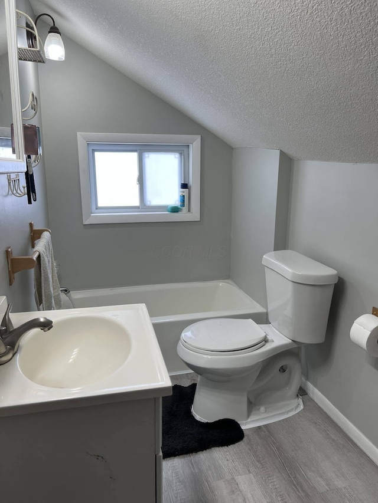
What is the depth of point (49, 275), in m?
1.704
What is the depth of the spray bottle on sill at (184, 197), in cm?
305.9
